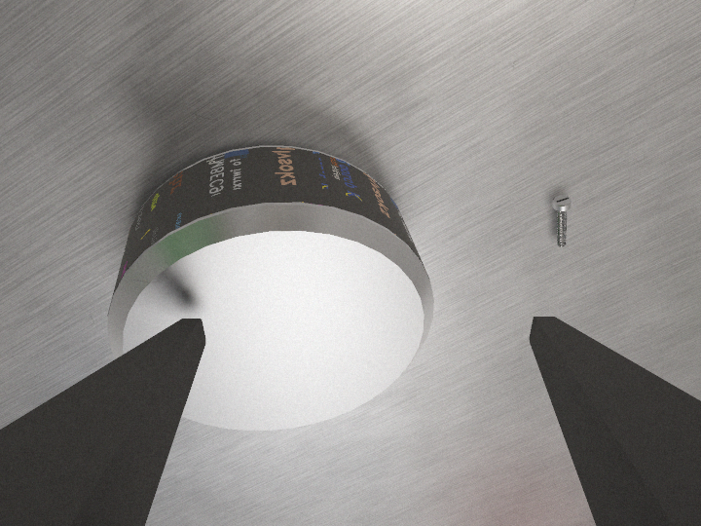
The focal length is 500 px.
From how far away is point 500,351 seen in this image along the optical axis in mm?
209

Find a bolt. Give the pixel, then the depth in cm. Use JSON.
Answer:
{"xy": [561, 208], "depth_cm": 15.6}

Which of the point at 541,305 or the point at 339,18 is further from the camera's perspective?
the point at 541,305

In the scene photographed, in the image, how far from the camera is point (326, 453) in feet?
0.78

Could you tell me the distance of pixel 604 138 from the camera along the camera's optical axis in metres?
0.15

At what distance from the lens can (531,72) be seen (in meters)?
0.13

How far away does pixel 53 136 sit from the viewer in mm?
120

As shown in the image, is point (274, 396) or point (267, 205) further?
point (274, 396)

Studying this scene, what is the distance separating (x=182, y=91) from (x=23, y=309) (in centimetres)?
8.7

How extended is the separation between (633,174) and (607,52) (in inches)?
1.81

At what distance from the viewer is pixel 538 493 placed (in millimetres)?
318

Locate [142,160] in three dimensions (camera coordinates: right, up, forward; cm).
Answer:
(-5.3, 2.6, 12.7)

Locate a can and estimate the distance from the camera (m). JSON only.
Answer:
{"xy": [276, 285], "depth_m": 0.116}

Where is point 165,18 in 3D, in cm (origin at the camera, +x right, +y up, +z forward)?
(-4.0, 5.3, 10.7)

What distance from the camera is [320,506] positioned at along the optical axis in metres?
0.28

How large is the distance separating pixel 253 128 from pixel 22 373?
0.12 m

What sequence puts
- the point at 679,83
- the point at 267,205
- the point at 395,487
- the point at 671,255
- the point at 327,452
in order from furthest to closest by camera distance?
the point at 395,487, the point at 327,452, the point at 671,255, the point at 679,83, the point at 267,205

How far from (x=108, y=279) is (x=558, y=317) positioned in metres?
0.17

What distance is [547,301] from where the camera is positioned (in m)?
0.19
